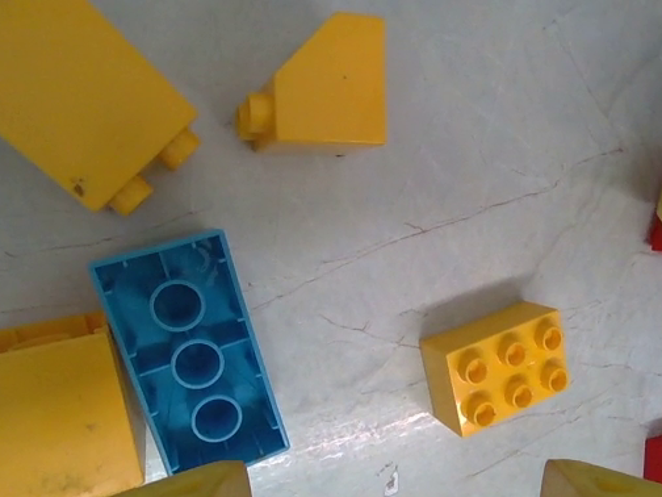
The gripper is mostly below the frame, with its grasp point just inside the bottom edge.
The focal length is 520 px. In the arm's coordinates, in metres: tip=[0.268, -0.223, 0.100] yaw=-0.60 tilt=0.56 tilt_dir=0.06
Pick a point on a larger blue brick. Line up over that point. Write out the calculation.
Larger blue brick: pixel (171, 297)
Spot straight below the gripper: (279, 377)
Error right in the image: about -0.032 m
Error up in the image: about 0.029 m
Image right, in the arm's axes = (cos(yaw), sin(yaw)) = (cos(-0.60), sin(-0.60)) = (0.825, -0.565)
Image up, in the arm's axes = (-sin(yaw), cos(yaw)) = (0.565, 0.825)
Move = error right * image right + error up * image up = -0.032 * (0.825, -0.565) + 0.029 * (0.565, 0.825) = (-0.010, 0.042) m
Target = tip + move = (0.268, -0.223) + (-0.010, 0.042) = (0.258, -0.181) m
Distance to move = sqrt((-0.010)^2 + 0.042^2) = 0.043 m
Lined up before the move (within 0.02 m)? 0.043 >= 0.02, so no
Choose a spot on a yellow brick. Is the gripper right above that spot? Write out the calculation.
Yellow brick: pixel (495, 364)
Spot straight below the gripper: (279, 377)
Error right in the image: about 0.069 m
Error up in the image: about 0.000 m
Image right, in the arm's axes = (cos(yaw), sin(yaw)) = (cos(-0.60), sin(-0.60)) = (0.825, -0.565)
Image up, in the arm's axes = (-sin(yaw), cos(yaw)) = (0.565, 0.825)
Move = error right * image right + error up * image up = 0.069 * (0.825, -0.565) + 0.000 * (0.565, 0.825) = (0.057, -0.039) m
Target = tip + move = (0.268, -0.223) + (0.057, -0.039) = (0.325, -0.262) m
Distance to move = sqrt(0.057^2 + (-0.039)^2) = 0.069 m
Lined up (within 0.02 m)? 0.069 >= 0.02, so no
